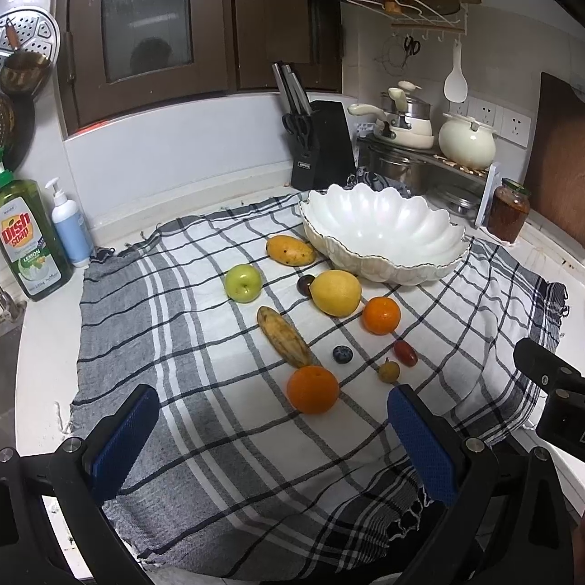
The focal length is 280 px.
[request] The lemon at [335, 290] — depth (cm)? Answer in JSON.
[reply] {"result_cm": 31}
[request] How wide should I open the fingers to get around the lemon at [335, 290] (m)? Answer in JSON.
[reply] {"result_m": 0.06}
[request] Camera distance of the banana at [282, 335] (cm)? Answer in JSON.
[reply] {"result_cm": 29}
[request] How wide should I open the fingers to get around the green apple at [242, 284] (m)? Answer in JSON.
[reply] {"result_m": 0.05}
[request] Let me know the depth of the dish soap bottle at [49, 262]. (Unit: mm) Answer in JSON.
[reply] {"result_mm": 376}
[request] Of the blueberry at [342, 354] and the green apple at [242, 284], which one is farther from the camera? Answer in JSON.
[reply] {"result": "green apple"}
